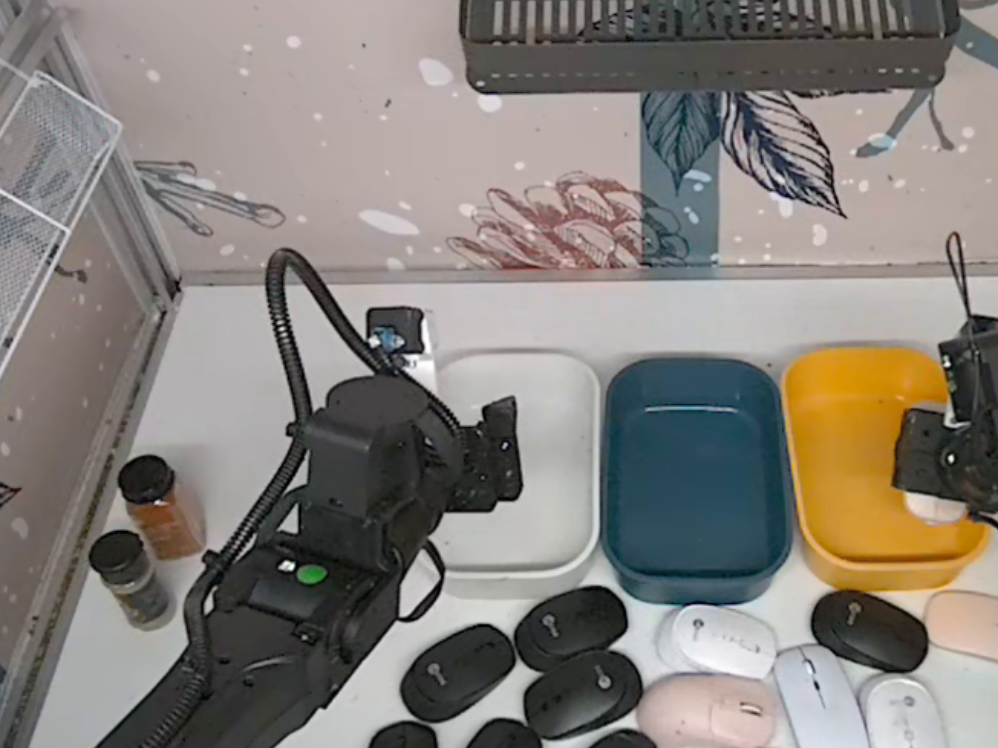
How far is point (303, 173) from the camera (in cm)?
118.8
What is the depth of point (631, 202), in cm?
121.9
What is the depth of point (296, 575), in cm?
60.0
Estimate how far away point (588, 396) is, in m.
1.053
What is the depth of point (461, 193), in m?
1.204
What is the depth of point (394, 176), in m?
1.188
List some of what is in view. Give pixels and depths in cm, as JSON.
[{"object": "teal storage box", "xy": [695, 455], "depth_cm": 107.6}, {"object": "black mouse", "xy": [587, 692], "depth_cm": 89.6}, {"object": "black mouse near boxes", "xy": [851, 624], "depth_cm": 92.8}, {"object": "brown spice jar", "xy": [167, 516], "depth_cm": 96.7}, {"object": "black mouse top", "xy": [571, 624], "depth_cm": 94.0}, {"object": "black hanging wire basket", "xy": [658, 9], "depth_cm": 106.5}]
